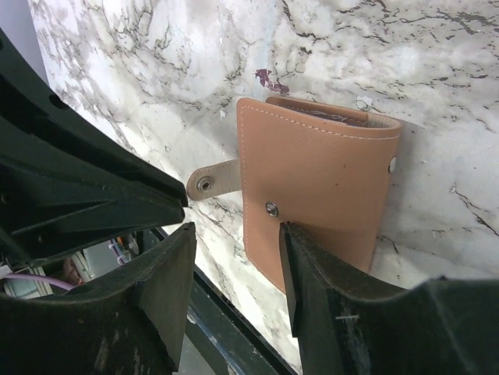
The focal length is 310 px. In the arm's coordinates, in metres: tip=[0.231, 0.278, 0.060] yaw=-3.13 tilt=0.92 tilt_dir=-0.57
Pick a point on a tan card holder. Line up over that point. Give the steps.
Tan card holder: at (316, 164)
Where the gripper would land: (268, 216)
Gap right in the picture ≈ 0.028 m
Gap up in the picture ≈ 0.036 m
Picture right, in the arm's axes = (cos(yaw), sin(yaw)) = (cos(-3.13), sin(-3.13)) = (-1.000, -0.012)
Picture up, in the arm's axes = (-sin(yaw), cos(yaw)) = (0.012, -1.000)
Move = gap right × picture right + gap up × picture up = 0.028 × (-1.000, -0.012) + 0.036 × (0.012, -1.000) = (-0.028, -0.036) m
Goal = tip + move = (0.231, 0.278) + (-0.028, -0.036) = (0.203, 0.242) m
Distance to move = √((-0.028)² + (-0.036)²) = 0.046 m
Lined up to begin with (within 0.02 m)? 0.046 ≥ 0.02, so no
